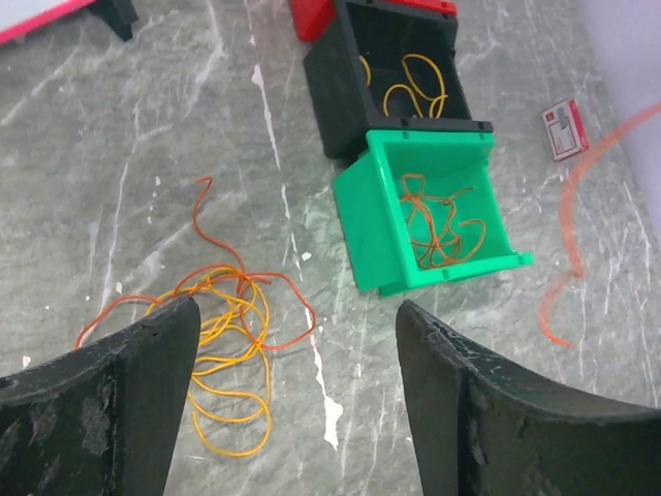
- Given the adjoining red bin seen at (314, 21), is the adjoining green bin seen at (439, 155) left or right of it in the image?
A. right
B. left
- A
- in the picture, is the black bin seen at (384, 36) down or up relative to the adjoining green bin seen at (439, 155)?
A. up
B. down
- A
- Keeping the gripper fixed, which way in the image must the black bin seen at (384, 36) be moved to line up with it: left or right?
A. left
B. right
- A
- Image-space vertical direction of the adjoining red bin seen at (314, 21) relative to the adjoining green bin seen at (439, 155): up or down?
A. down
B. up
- B
